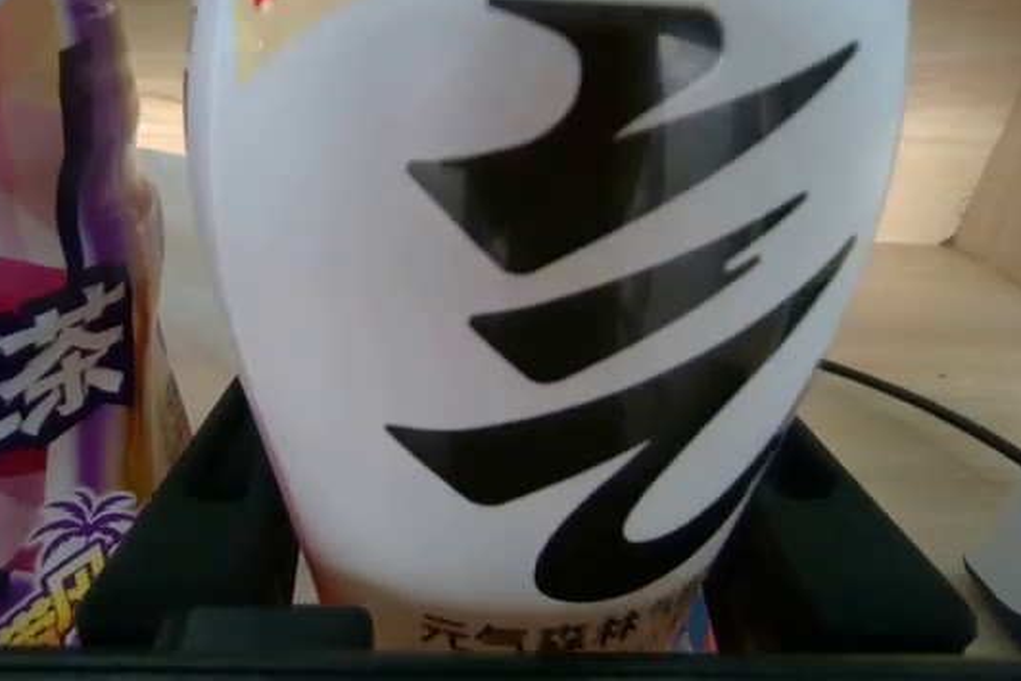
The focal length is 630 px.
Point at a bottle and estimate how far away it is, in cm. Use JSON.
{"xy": [540, 183], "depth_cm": 4.9}
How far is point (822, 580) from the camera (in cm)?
6.9
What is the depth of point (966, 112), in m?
0.38
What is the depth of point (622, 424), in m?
0.06
